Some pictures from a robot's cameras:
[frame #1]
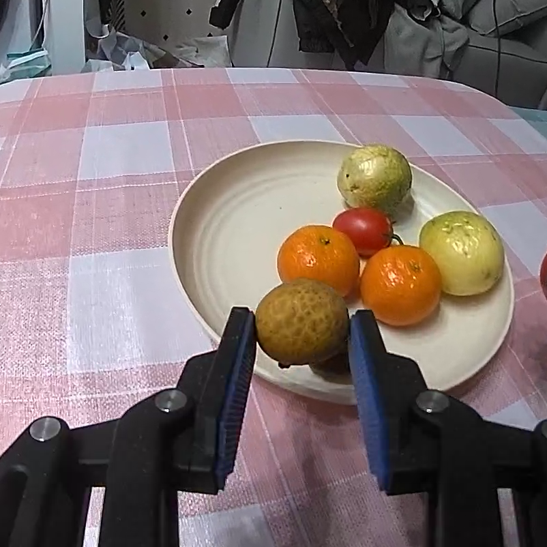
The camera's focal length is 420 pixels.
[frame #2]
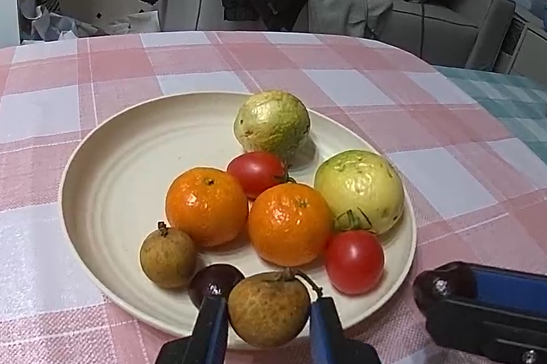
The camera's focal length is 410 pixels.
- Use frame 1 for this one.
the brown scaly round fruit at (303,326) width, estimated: 1.0 inches.
